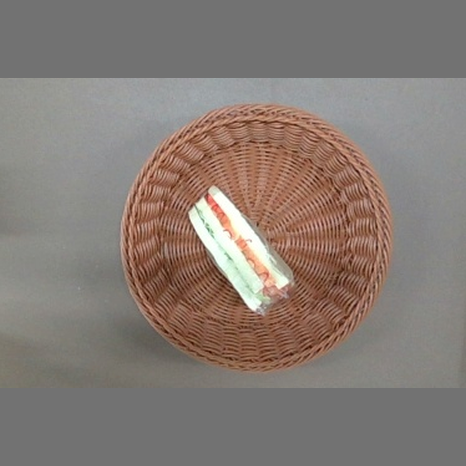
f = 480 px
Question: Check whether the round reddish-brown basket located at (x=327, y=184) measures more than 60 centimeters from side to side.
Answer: No

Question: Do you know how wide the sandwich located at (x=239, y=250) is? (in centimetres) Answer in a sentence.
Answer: In reality, the sandwich located at (x=239, y=250) is 5.3 centimeters wide.

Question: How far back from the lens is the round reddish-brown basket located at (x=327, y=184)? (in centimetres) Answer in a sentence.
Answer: The round reddish-brown basket located at (x=327, y=184) appears at a camera distance of 55.0 centimeters.

